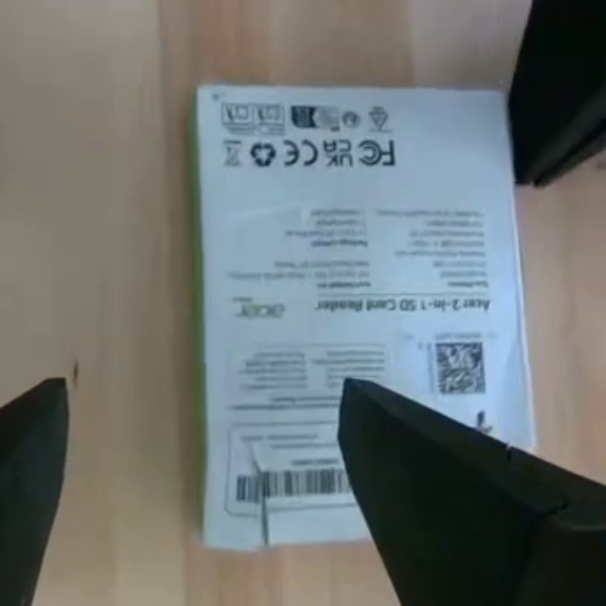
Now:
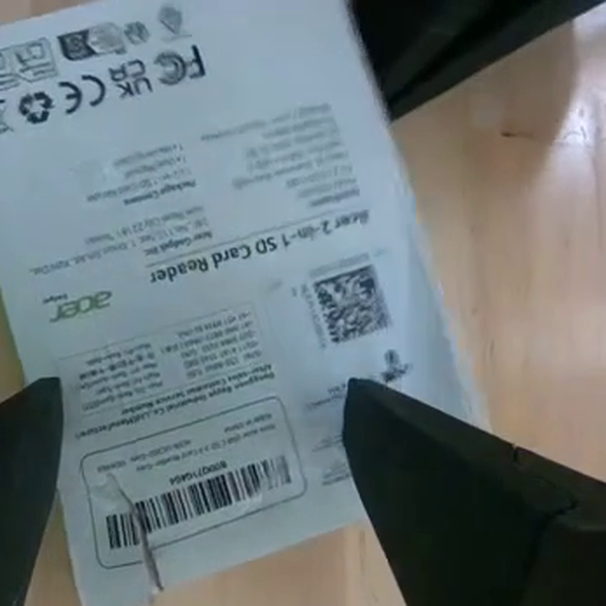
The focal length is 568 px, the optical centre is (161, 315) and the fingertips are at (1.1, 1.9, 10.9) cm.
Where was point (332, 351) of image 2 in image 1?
[438, 399]
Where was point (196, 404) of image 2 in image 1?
[328, 409]
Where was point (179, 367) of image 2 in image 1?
[322, 377]
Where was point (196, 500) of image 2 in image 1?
[309, 482]
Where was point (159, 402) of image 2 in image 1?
[300, 400]
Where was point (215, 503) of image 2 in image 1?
[322, 489]
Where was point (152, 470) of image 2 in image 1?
[282, 450]
